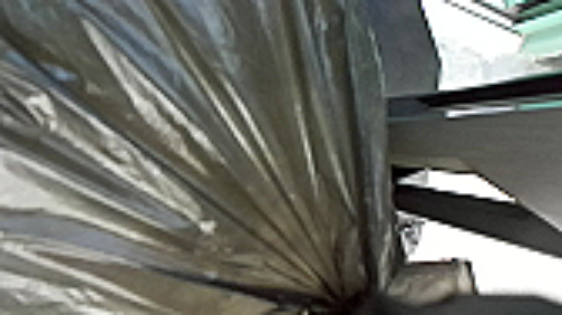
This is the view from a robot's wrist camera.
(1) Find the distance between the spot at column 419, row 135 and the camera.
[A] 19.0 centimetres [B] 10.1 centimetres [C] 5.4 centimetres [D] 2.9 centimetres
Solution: A
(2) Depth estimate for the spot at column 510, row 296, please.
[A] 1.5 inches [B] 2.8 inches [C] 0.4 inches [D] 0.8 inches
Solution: B
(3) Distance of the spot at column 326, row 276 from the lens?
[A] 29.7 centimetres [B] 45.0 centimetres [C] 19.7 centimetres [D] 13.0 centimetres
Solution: D
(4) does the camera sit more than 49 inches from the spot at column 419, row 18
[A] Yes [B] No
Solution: B
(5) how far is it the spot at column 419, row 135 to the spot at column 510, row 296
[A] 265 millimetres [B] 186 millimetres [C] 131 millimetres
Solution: C
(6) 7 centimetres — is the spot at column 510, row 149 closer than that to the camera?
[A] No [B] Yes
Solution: A
